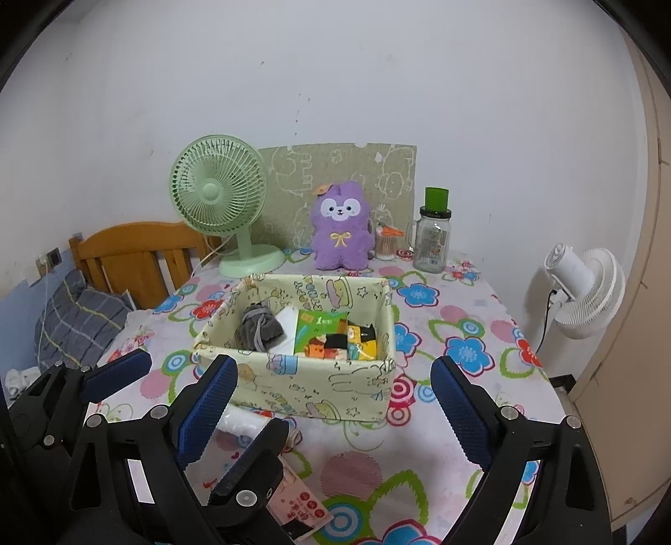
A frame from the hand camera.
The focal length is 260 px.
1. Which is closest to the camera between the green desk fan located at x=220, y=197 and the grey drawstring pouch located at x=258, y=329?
The grey drawstring pouch
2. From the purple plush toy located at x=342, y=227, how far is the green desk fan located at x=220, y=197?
About 11 inches
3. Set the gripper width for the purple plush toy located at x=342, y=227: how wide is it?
About 5 inches
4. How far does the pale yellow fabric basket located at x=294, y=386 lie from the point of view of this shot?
About 9 inches
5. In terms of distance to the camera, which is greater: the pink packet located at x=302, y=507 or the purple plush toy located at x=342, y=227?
The purple plush toy
